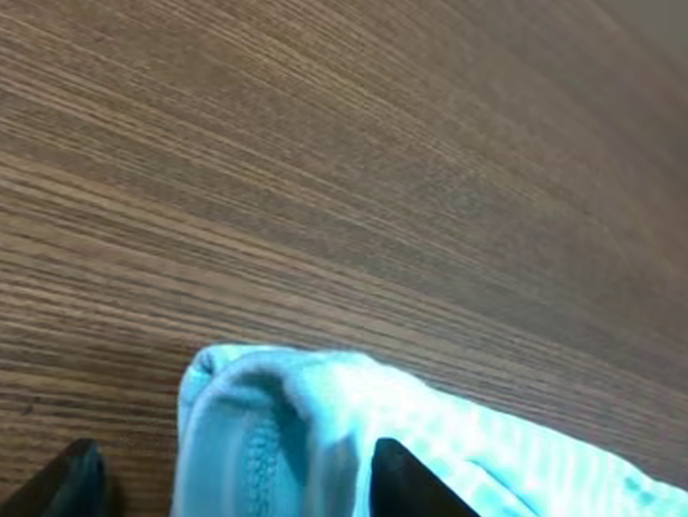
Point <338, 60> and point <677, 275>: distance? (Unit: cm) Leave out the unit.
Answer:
22.0
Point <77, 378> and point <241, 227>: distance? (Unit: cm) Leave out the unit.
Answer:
5.6
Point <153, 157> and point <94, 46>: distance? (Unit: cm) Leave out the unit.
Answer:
3.0
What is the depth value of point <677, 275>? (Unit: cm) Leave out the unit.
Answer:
32.9
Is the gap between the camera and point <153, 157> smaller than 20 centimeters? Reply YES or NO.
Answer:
YES.
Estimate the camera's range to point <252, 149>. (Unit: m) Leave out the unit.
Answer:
0.162
